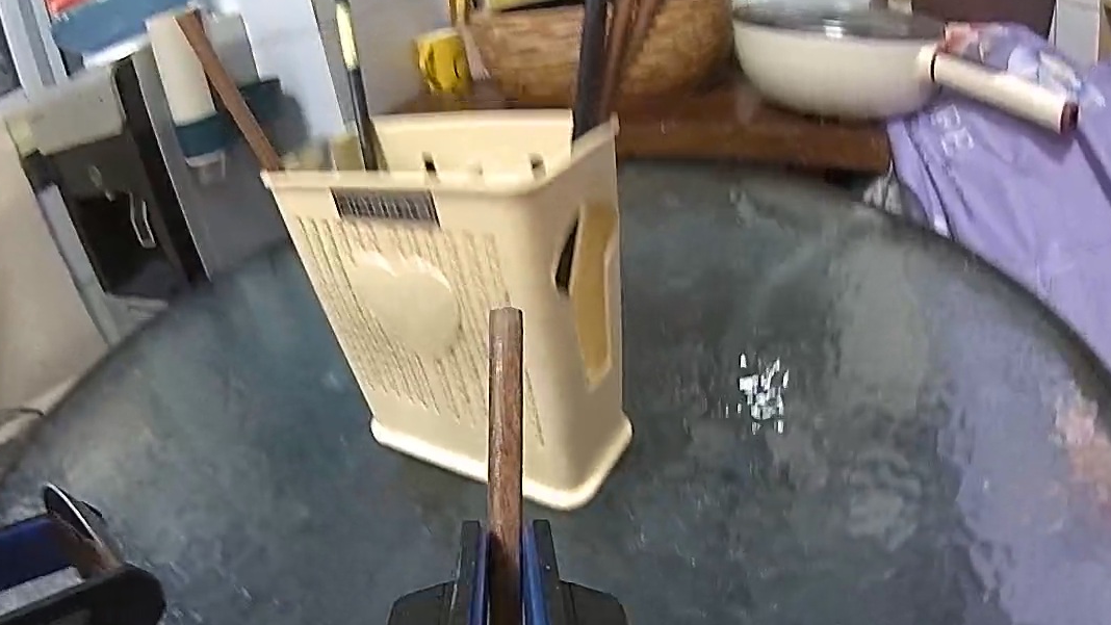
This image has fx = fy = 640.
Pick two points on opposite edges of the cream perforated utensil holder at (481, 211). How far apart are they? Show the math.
Physical size ~ 17.3 cm
Edges: (436, 115), (456, 472)
Size in the image = sqrt((456 - 436)**2 + (472 - 115)**2) = 358 px
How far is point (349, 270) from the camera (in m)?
0.265
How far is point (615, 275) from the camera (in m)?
0.258
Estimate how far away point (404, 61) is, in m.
1.071
